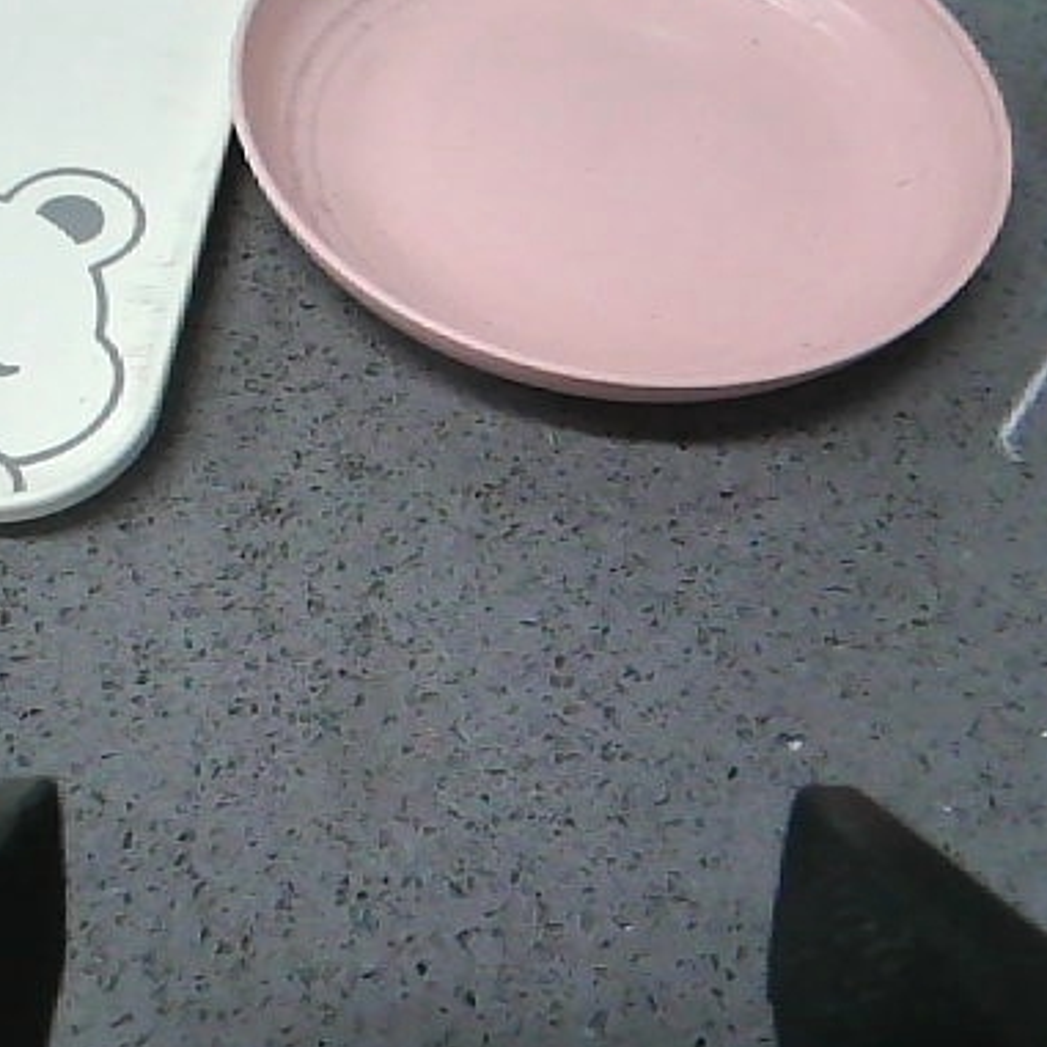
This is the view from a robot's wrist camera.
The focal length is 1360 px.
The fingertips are 0.138 m off the countertop.
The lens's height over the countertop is 0.255 m.
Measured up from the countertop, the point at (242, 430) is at 0.000 m.
